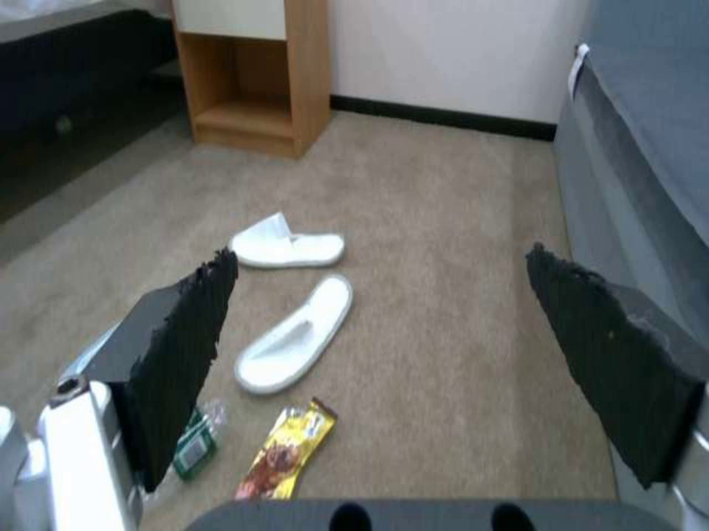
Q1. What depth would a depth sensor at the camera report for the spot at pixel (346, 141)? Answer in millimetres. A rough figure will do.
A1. 1271 millimeters

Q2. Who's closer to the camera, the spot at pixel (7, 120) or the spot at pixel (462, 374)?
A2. the spot at pixel (462, 374)

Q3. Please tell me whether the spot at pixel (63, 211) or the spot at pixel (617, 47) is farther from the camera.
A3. the spot at pixel (63, 211)

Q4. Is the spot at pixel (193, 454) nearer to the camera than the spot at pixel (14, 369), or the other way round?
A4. the spot at pixel (193, 454)

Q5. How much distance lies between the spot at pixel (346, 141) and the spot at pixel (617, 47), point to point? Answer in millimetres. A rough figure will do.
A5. 781 millimeters

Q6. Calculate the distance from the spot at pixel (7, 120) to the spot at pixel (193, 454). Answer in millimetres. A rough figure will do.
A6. 793 millimeters

